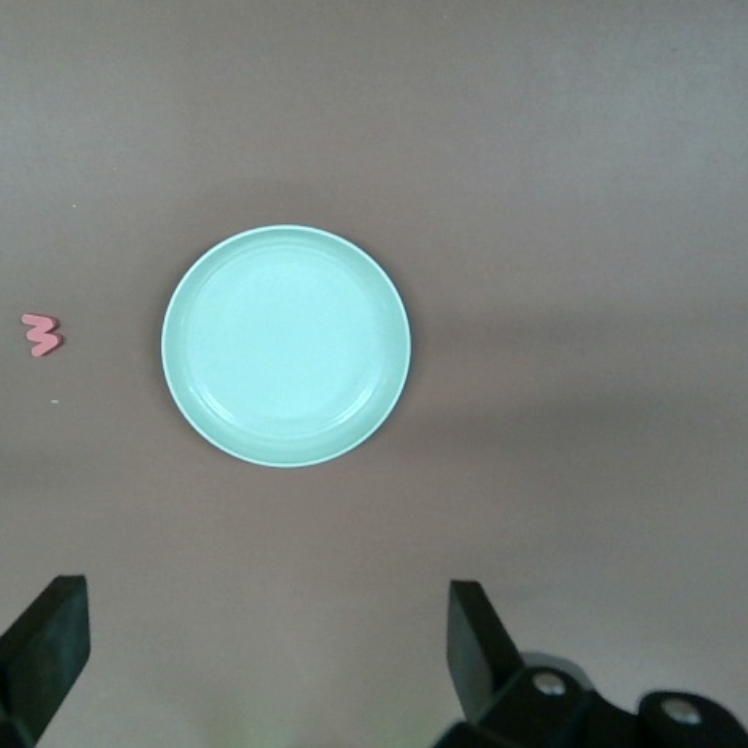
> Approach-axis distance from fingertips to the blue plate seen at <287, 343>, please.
353 mm.
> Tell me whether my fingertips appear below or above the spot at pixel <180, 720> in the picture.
Above.
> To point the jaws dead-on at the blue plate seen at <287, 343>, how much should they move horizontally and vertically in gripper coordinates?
Left 8 mm, up 42 mm.
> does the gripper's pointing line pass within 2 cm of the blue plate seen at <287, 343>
No.
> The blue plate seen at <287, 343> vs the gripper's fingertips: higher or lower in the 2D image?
Higher.
